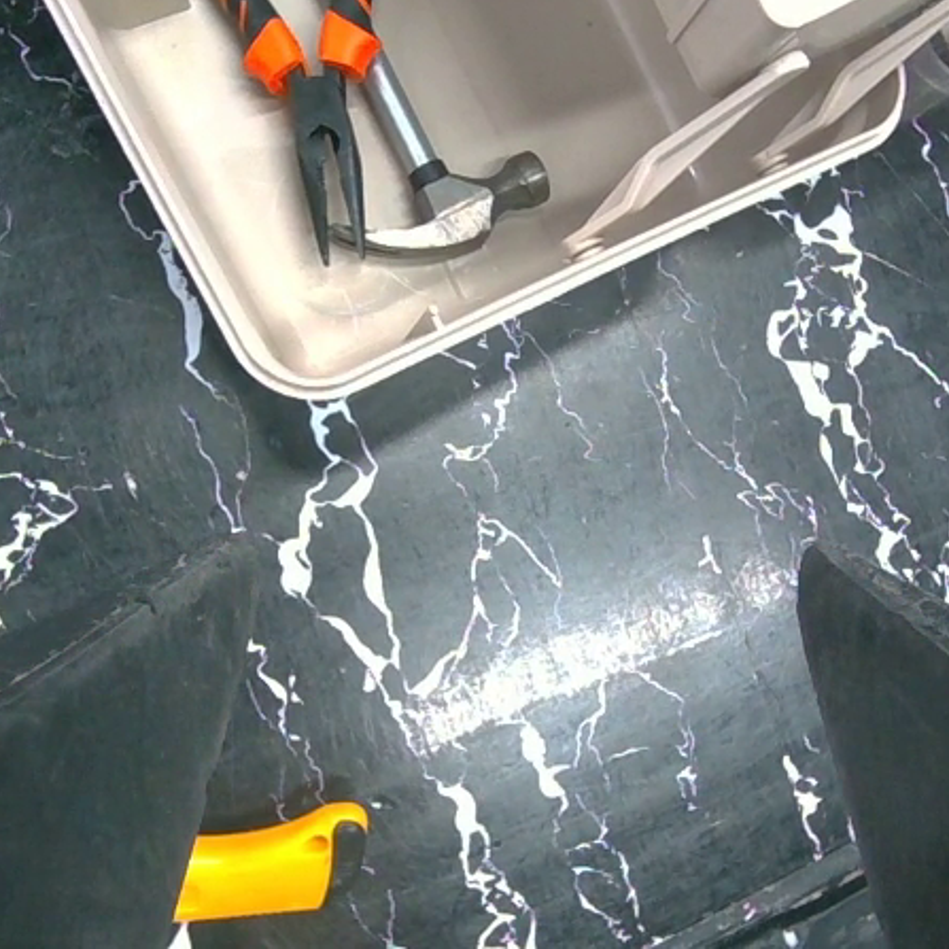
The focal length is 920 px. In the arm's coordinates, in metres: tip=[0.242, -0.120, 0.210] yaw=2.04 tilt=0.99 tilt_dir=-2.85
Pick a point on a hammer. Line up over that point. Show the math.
Hammer: pixel (463, 204)
Spot straight below the gripper: (395, 545)
Offset right in the image ≈ 0.021 m
Offset up in the image ≈ 0.123 m
Image right, in the arm's axes = (cos(yaw), sin(yaw)) = (cos(2.04), sin(2.04)) = (-0.452, 0.892)
Image up, in the arm's axes = (-sin(yaw), cos(yaw)) = (-0.892, -0.452)
Move = offset right · image right + offset up · image up = 0.021 · (-0.452, 0.892) + 0.123 · (-0.892, -0.452) = (-0.119, -0.037) m
Goal = tip + move = (0.242, -0.120) + (-0.119, -0.037) = (0.123, -0.157) m
Length of the move = √((-0.119)² + (-0.037)²) = 0.125 m
Lined up to begin with (within 0.02 m)? 0.125 ≥ 0.02, so no
